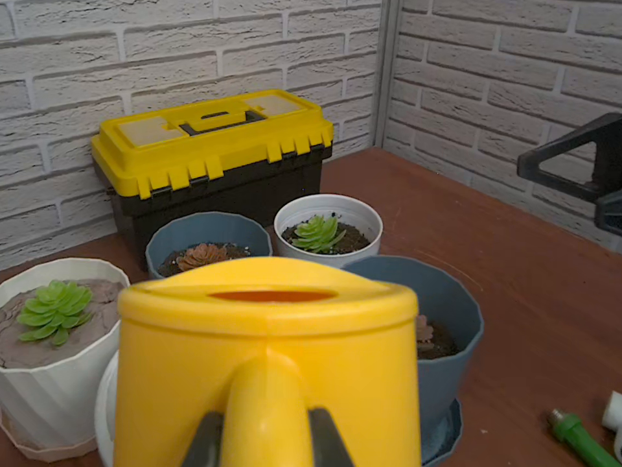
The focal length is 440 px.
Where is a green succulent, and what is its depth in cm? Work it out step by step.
Pixel: (54, 311)
Edge pixels: (35, 295), (70, 330)
Apparent size = sqrt((70 - 35)^2 + (330 - 295)^2) = 49 px
Actual size ≈ 4.5 cm
Distance = focal length * actual size / apparent size = 440 * 4.5 / 49 = 40.4 cm
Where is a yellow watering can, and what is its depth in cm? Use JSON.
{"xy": [266, 451], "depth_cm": 5.9}
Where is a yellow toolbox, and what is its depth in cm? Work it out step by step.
Pixel: (232, 154)
Edge pixels: (110, 192), (331, 135)
Apparent size = sqrt((331 - 110)^2 + (192 - 135)^2) = 228 px
Actual size ≈ 34.7 cm
Distance = focal length * actual size / apparent size = 440 * 34.7 / 228 = 67.0 cm
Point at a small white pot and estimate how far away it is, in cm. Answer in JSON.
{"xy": [309, 205], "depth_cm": 58.1}
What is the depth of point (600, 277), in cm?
62.1
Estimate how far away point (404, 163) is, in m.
0.93
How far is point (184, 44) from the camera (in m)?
0.74
